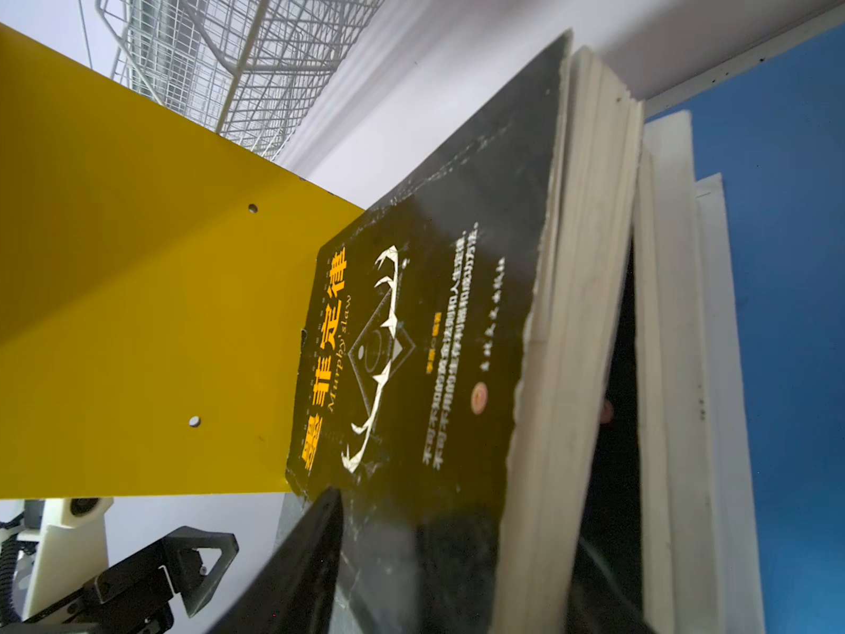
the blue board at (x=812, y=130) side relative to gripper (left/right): right
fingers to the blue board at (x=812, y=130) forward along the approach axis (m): 0.073
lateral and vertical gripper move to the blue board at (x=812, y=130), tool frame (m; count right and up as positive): (0.135, 0.083)
